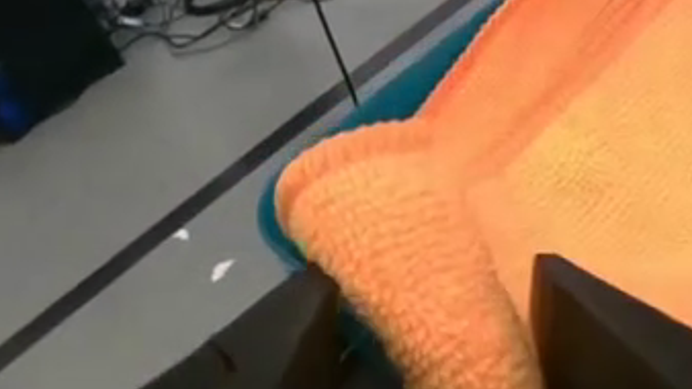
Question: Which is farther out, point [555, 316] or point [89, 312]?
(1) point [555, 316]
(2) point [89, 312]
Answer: 2

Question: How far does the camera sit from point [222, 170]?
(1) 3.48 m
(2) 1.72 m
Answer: 2

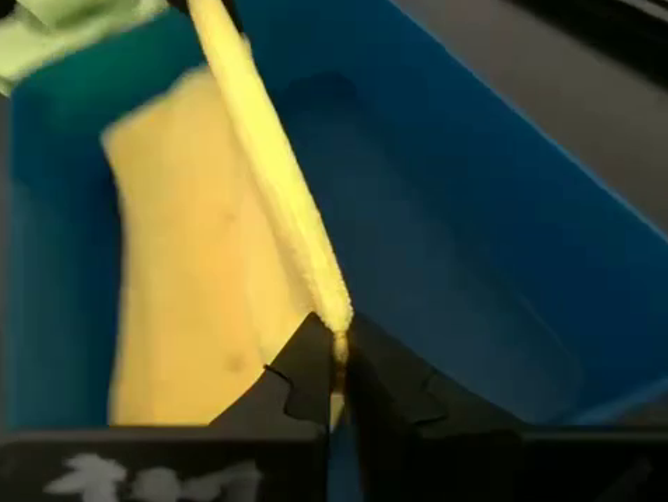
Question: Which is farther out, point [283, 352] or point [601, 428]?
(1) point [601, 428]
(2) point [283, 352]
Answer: 2

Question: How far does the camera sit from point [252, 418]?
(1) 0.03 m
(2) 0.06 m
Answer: 2

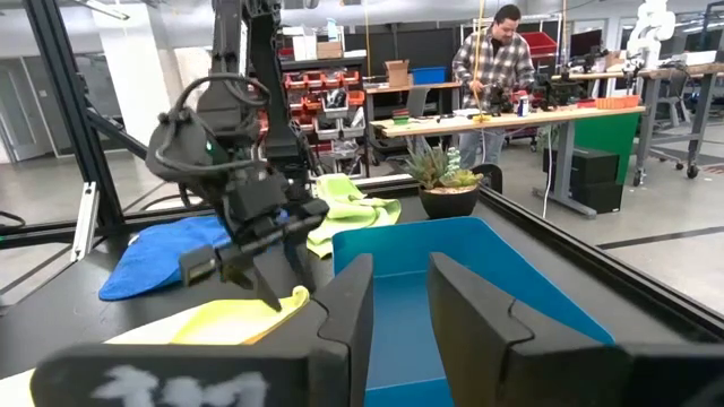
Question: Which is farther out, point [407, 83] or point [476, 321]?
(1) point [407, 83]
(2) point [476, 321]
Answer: 1

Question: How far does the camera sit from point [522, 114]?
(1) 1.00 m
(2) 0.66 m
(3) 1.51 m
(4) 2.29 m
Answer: 4

